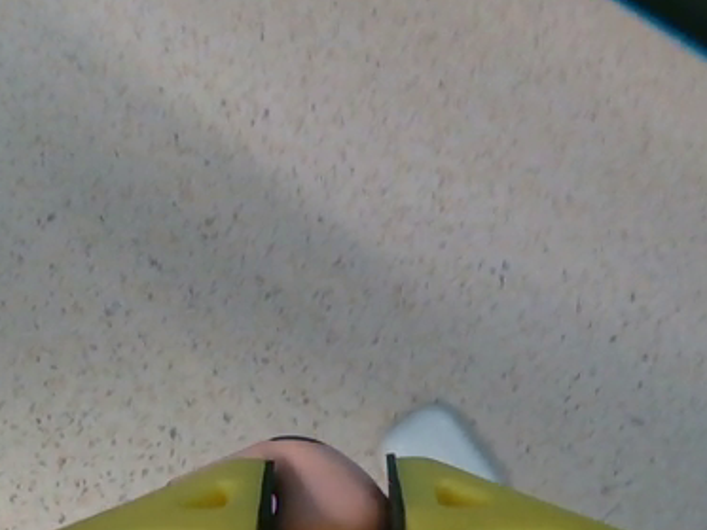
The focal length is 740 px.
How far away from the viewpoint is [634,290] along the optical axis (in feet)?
1.46

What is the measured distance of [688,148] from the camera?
1.657 ft

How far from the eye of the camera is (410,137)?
1.524ft

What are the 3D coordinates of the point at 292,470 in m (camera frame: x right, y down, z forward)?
(-0.007, 0.024, 0.089)

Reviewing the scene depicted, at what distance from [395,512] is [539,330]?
35.8 centimetres

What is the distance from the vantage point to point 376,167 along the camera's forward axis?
44.9 centimetres

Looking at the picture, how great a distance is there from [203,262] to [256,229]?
0.04m

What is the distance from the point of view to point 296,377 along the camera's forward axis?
1.254 ft

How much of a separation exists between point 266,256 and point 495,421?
149 millimetres

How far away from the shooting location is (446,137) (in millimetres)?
470

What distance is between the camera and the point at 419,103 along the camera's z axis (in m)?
0.48

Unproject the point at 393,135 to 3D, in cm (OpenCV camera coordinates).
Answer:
(2.5, -8.1, 46.3)

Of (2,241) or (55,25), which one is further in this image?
(55,25)

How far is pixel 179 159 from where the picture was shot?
42.6cm

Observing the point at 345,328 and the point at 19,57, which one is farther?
the point at 19,57

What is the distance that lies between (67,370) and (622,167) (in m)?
0.36

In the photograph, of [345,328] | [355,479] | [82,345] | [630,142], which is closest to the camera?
[355,479]

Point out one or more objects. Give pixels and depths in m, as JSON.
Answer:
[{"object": "pinkish-red stemmed earbud", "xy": [326, 513], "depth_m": 0.084}]
